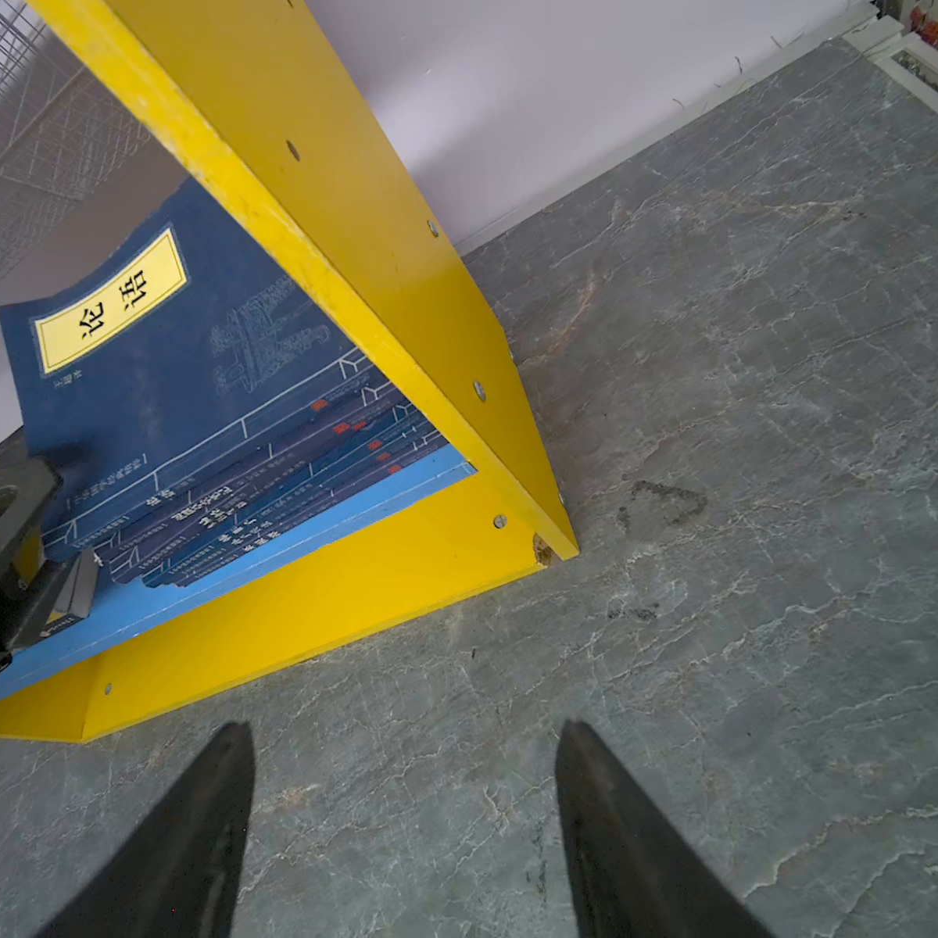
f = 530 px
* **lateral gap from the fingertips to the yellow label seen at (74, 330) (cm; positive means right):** -16
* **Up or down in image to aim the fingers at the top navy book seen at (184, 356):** up
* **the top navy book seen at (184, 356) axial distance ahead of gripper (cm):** 17
